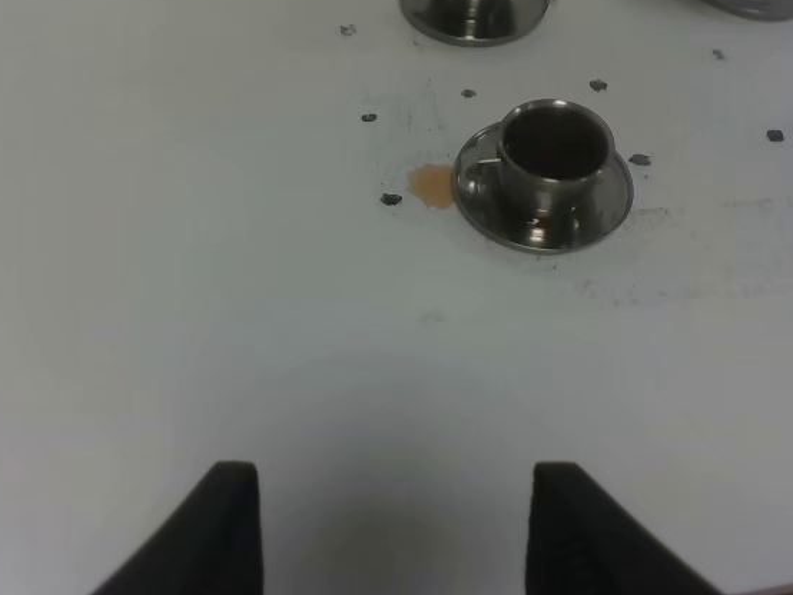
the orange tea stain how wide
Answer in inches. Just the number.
0.9
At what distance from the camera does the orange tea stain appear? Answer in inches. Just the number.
18.1
